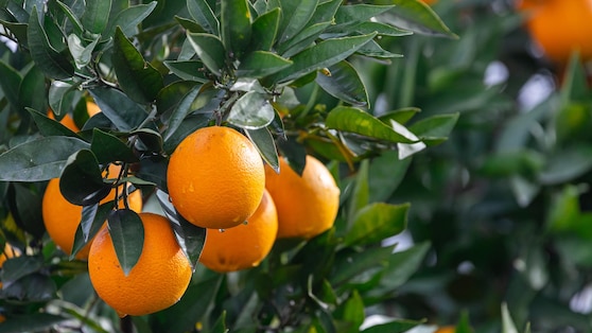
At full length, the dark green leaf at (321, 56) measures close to 0.082 m.
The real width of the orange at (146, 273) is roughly 0.074 m.
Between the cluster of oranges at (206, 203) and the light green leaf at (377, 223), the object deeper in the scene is the light green leaf.
